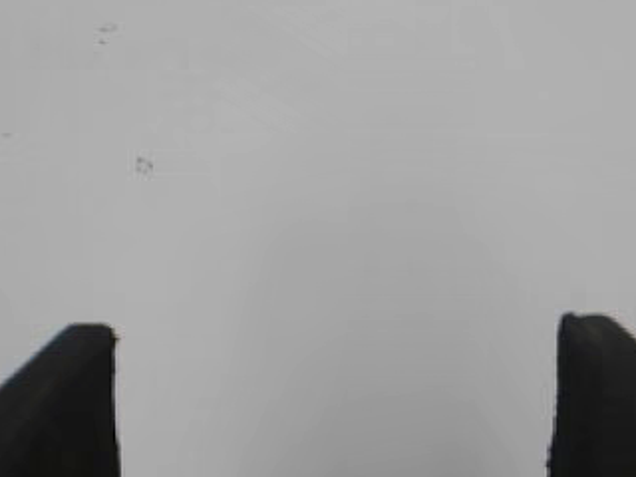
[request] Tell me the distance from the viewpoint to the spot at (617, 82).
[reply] 46.9 cm
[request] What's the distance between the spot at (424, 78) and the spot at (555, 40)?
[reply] 7.6 cm
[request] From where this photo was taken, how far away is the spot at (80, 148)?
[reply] 42.3 cm
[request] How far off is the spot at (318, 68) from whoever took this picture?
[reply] 46.0 cm
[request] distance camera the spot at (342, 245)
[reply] 40.5 cm
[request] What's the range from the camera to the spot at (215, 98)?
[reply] 44.5 cm
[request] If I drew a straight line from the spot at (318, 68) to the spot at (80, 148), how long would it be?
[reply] 11.7 cm
